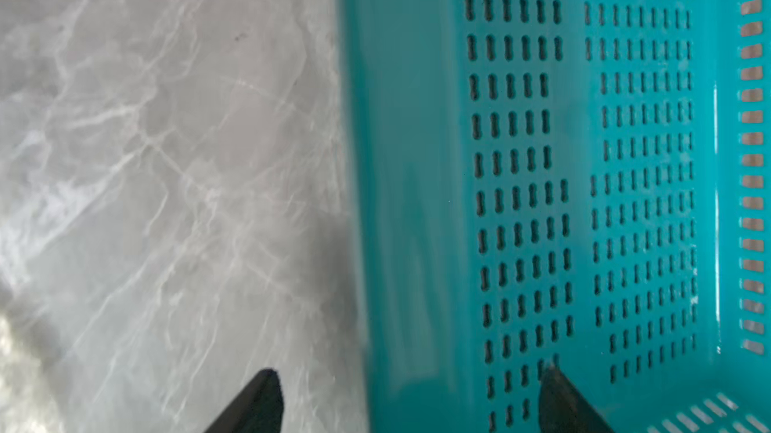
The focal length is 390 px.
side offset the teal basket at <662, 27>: Right 13.0 centimetres.
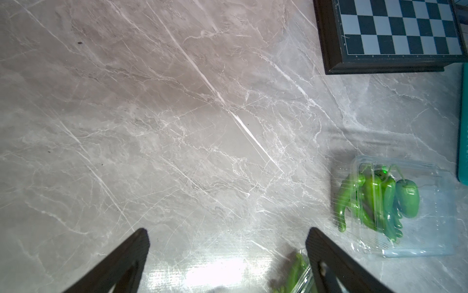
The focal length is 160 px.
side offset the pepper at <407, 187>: Right 26.4 centimetres.
